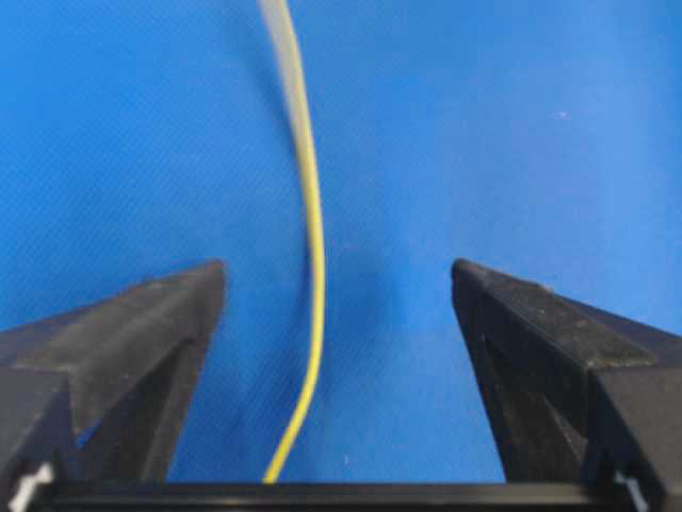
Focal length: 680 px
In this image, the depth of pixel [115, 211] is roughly 6.6 inches.
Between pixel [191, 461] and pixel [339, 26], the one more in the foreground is pixel [191, 461].
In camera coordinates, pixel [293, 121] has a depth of 7.2 inches.
